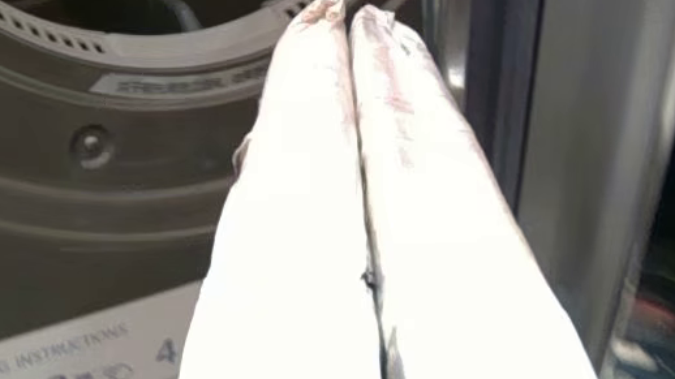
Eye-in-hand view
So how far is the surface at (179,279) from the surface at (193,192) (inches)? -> 2.0 inches
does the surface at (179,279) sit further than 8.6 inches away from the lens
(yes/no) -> yes
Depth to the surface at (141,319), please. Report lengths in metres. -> 0.500 metres
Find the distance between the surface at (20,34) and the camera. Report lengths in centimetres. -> 43.0 centimetres
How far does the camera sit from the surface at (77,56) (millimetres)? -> 452 millimetres
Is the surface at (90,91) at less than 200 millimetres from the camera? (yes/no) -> no
